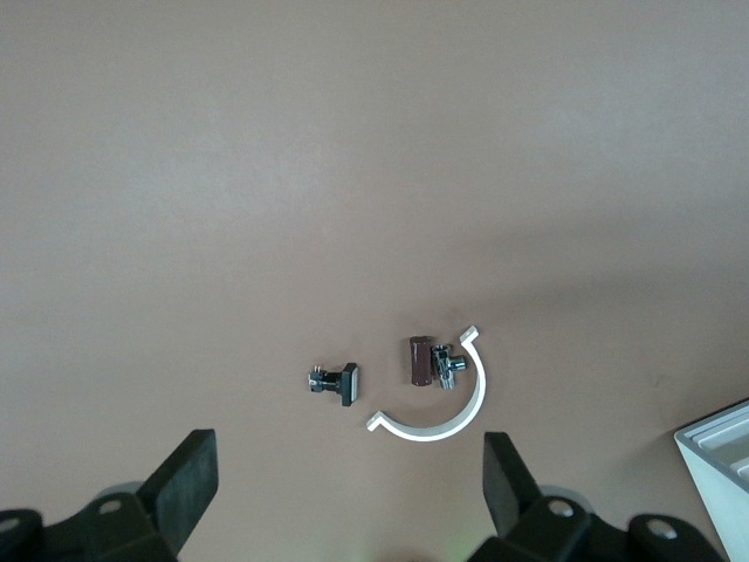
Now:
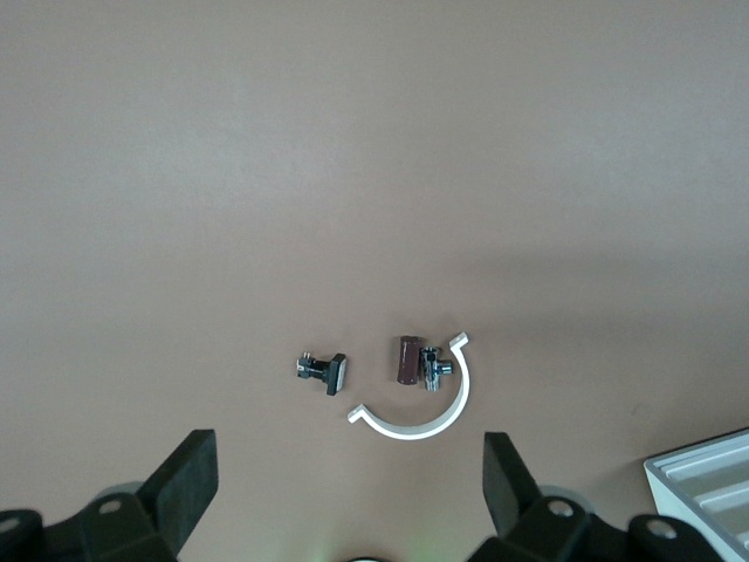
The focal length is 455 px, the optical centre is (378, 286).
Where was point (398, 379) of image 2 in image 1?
[412, 382]
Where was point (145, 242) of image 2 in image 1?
[141, 276]
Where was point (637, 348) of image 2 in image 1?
[652, 319]
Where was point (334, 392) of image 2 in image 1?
[349, 403]
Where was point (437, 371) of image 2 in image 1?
[450, 369]
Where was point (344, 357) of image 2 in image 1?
[355, 366]
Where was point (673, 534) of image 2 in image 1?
on the gripper
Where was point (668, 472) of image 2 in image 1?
[701, 441]
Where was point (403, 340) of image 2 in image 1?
[412, 341]
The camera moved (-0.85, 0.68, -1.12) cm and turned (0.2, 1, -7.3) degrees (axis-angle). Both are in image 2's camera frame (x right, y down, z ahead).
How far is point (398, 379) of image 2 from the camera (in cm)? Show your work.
Match in image 1: (412, 382)
Lens distortion: small
Corrected for the turn = (412, 382) rotated by (-0.2, -1, 7.3) degrees = (392, 387)
Parallax in y = 387 - 379 = 8 px, too small to triangulate
Depth ≈ 61.3 cm
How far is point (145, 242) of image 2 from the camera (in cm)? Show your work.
Match in image 1: (141, 276)
Lens distortion: small
Corrected for the turn = (141, 276) rotated by (-0.2, -1, 7.3) degrees = (134, 247)
Parallax in x = 134 - 145 = -11 px
Pixels from centre = 134 - 378 = -244 px
Depth = (focal length × move right - pixels from centre × move ahead) / parallax = (455 × (-0.85) - (-244) × (-1.12)) / (-11) = (-386.75 - 273.28) / (-11) = -660.03 / (-11) = 60.0 cm
